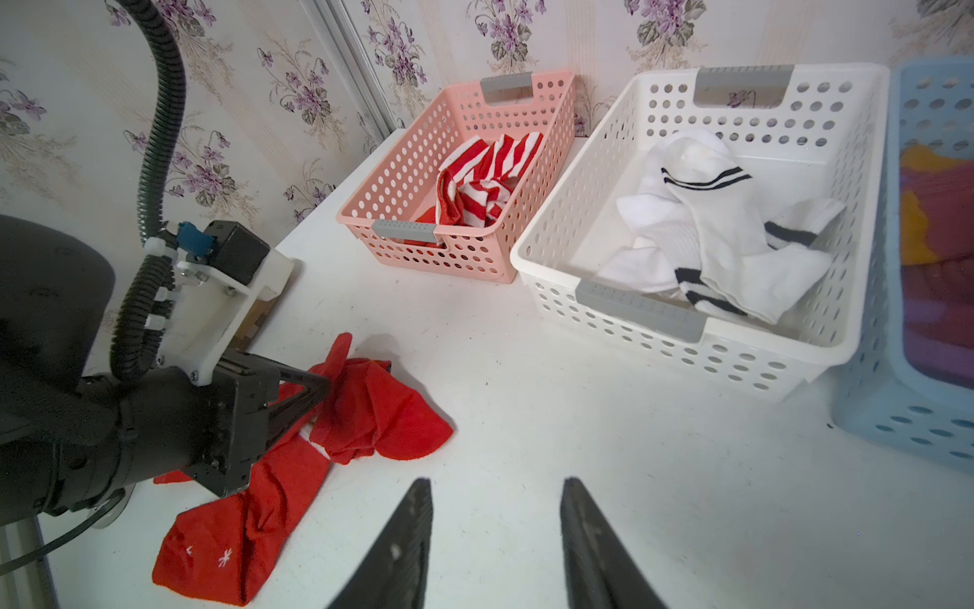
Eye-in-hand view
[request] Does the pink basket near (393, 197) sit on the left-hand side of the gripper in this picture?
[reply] Yes
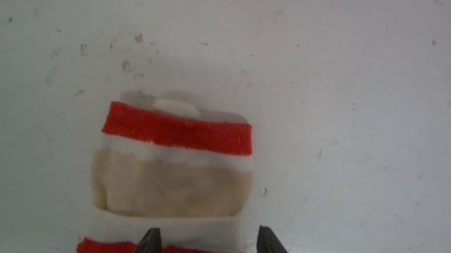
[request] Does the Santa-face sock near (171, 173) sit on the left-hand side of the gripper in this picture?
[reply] Yes
